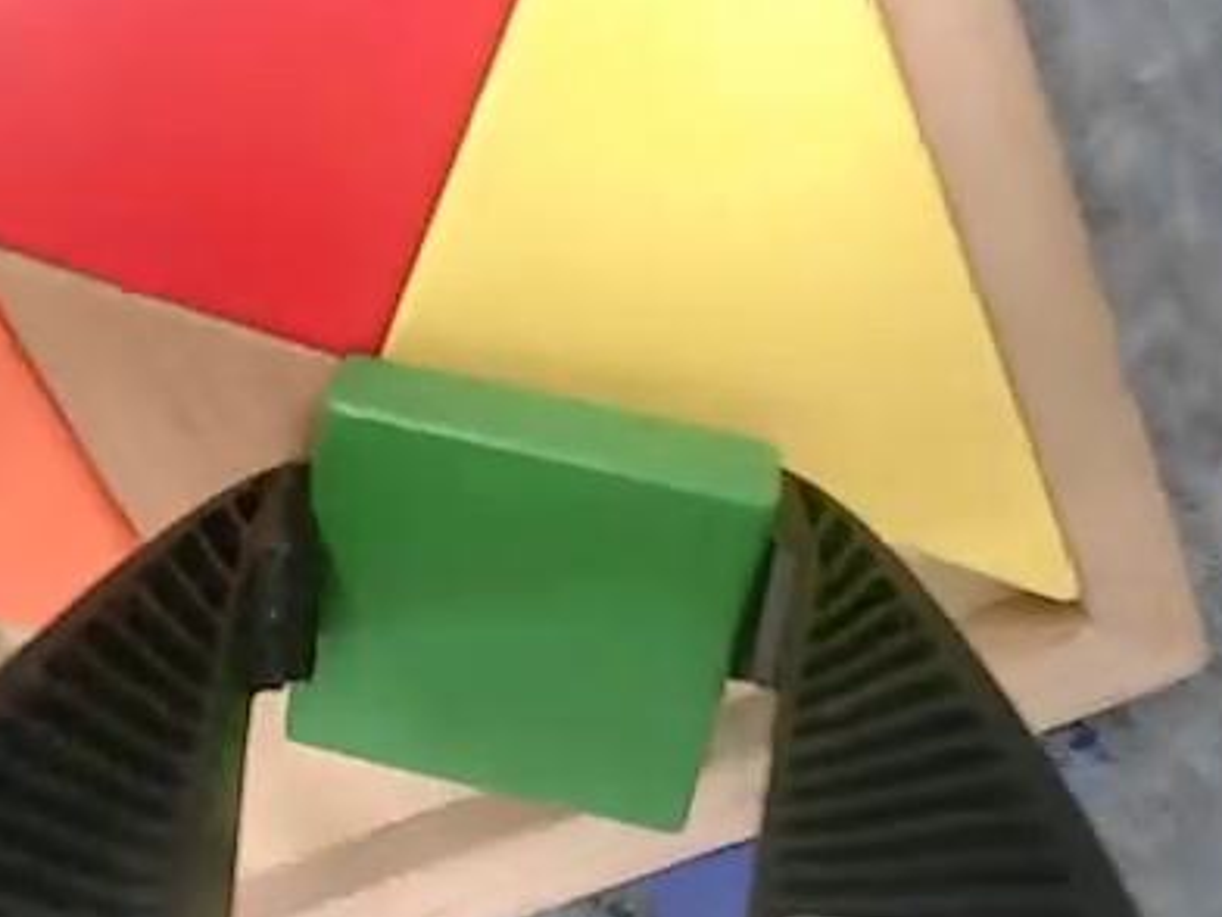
Turned upside down by a half turn, would the image show the red triangle located at (129, 42) in its left half? No
Suppose the picture is spun 180°: on which side of the red triangle located at (129, 42) does the green square land, left or right? Left
Suppose the picture is spun 180°: on which side of the green square does the yellow triangle located at (724, 169) land, right or left? Left
After mirroring the image left-to-right, which would appear higher, the red triangle located at (129, 42) or the green square? The red triangle
